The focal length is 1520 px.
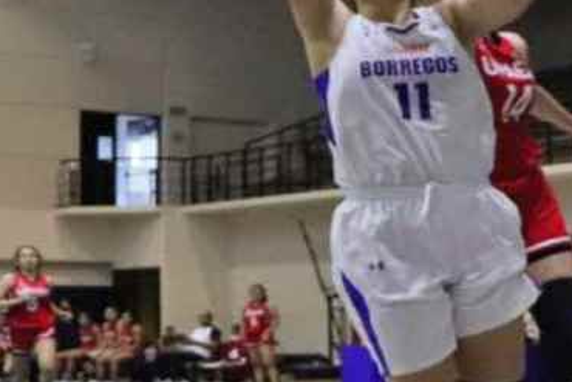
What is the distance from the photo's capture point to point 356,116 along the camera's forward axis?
13.3 feet

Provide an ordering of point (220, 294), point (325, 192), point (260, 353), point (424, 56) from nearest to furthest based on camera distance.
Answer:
1. point (424, 56)
2. point (260, 353)
3. point (325, 192)
4. point (220, 294)

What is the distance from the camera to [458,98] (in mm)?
4110

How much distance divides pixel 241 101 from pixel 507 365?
29745mm

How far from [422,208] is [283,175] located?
2711 centimetres

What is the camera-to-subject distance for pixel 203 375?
24.2 m

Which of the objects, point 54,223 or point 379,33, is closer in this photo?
point 379,33

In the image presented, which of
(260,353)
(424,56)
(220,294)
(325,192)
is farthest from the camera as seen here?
(220,294)

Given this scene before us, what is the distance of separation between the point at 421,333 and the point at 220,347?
20.3 metres

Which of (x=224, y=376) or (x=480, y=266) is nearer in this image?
(x=480, y=266)

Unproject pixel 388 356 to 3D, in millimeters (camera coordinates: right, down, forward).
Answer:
(272, 440, 4078)

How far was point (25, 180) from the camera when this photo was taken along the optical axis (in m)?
31.2

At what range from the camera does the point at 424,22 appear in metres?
4.16

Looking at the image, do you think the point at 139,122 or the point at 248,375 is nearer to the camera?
the point at 248,375

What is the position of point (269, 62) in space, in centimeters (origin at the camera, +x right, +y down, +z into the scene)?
(-37, -287, 3422)

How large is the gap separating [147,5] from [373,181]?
29.1m

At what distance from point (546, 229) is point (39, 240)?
26.3 m

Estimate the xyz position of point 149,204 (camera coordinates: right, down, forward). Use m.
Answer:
(-2.85, 0.29, 31.64)

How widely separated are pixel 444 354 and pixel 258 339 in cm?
1774

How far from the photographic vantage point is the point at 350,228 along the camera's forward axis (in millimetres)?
4105

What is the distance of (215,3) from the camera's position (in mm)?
33545

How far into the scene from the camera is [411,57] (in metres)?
4.07

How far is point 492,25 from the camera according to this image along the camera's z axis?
4225 millimetres
